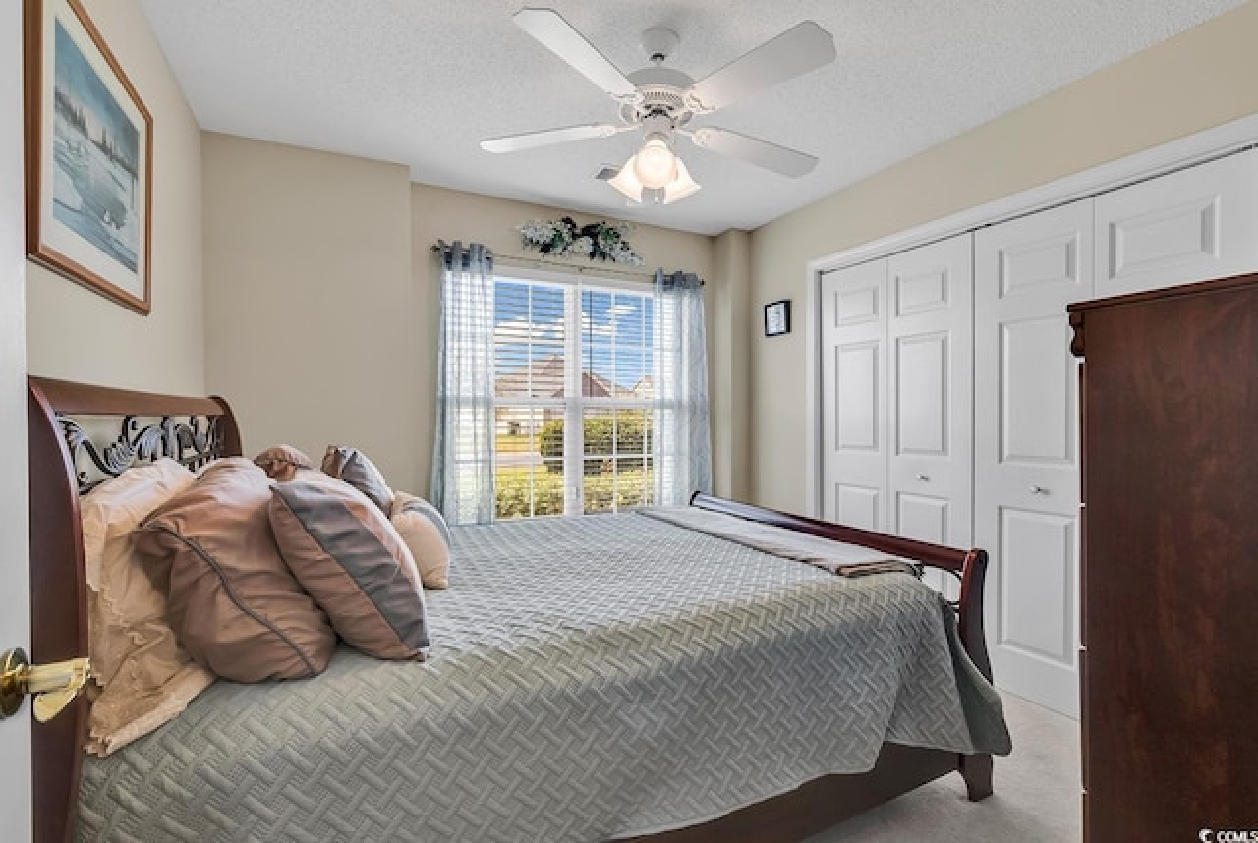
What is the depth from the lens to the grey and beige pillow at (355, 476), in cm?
202.1
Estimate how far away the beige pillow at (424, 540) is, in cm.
178.4
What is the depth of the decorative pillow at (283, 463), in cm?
189.3
